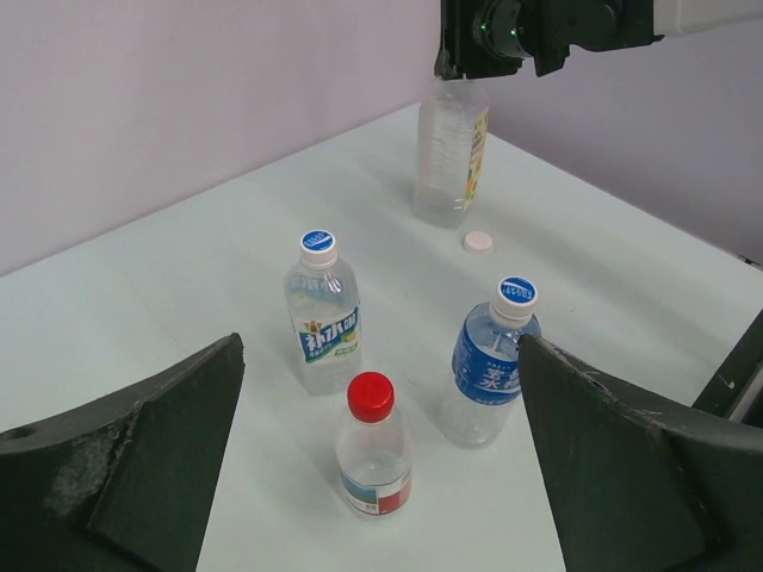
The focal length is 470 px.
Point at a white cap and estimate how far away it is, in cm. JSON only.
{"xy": [318, 253], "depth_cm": 37.4}
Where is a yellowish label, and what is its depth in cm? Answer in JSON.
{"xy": [481, 125], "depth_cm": 58.2}
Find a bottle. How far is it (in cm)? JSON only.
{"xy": [478, 402], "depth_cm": 39.4}
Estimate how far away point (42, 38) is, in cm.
51.4
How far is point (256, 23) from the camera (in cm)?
66.4
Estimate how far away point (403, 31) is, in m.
0.85
